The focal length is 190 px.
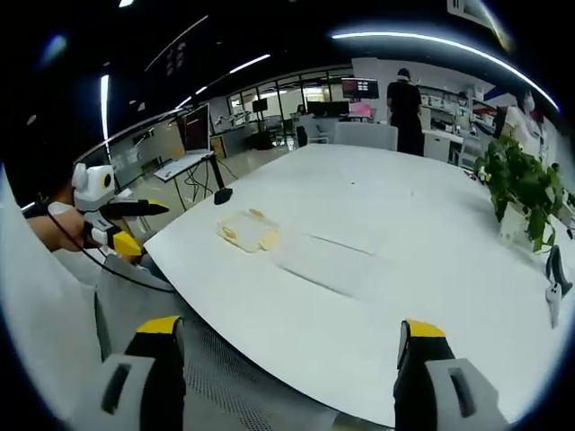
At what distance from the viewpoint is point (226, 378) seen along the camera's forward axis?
0.19 meters

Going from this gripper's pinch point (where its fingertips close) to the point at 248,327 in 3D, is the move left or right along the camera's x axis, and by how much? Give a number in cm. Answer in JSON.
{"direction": "left", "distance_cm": 7.5}

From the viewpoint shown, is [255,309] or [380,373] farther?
[255,309]

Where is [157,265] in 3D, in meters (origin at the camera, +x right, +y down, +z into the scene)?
(-0.356, 0.101, 0.420)

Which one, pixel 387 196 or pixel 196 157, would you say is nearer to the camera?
pixel 387 196

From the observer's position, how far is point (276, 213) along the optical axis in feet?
1.74

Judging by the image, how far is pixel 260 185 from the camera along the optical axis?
0.72m

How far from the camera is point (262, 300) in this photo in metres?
0.31

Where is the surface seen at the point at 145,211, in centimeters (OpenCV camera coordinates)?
(-26.4, -3.1, 27.5)

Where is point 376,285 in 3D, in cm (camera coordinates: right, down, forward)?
(15.2, 9.9, 29.0)

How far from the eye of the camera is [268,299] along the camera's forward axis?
0.31 m

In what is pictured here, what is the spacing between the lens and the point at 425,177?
0.60m

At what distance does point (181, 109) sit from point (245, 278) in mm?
6020

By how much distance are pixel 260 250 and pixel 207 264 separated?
5.16 inches

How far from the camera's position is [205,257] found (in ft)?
1.39

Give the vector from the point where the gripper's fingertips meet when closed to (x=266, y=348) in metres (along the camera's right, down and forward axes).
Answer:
(-0.043, 0.120, 0.107)

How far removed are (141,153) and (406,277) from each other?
241.87 inches

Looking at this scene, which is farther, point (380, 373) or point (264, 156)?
point (264, 156)

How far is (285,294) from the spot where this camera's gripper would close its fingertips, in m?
0.19

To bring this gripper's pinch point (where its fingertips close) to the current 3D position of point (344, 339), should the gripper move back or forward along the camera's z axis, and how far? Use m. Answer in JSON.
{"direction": "forward", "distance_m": 0.101}

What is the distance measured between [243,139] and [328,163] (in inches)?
174.37

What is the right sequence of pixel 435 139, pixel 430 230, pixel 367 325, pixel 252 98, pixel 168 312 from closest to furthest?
pixel 367 325 < pixel 168 312 < pixel 430 230 < pixel 435 139 < pixel 252 98

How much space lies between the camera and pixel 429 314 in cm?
21.8

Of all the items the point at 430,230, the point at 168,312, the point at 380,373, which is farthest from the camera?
the point at 430,230

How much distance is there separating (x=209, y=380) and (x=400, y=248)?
1.360 ft

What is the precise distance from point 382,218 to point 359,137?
2.874 ft

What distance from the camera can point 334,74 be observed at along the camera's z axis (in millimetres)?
3614
